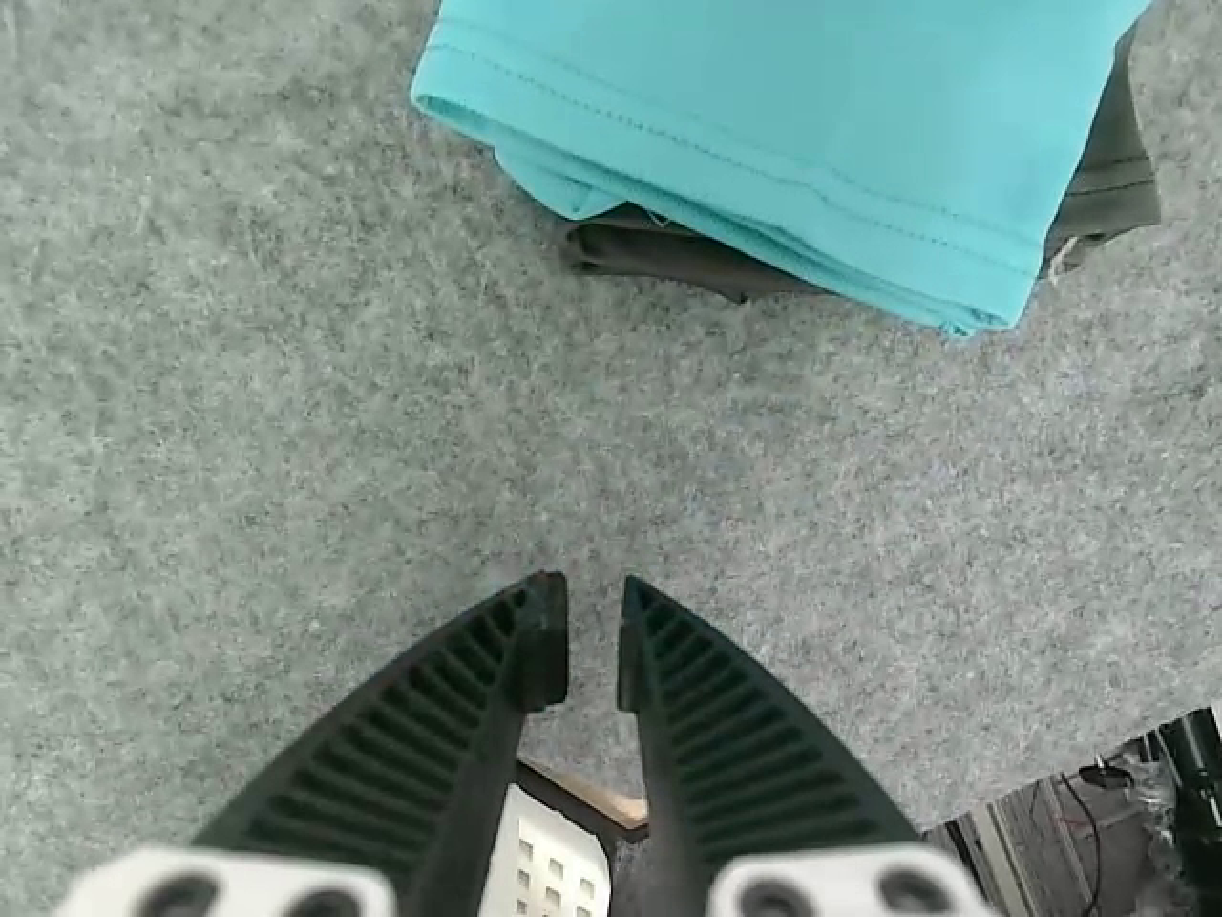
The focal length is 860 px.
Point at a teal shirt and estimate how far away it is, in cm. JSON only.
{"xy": [802, 115], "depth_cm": 18.2}
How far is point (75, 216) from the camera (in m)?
0.221
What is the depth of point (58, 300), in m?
0.224
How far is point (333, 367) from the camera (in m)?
0.232
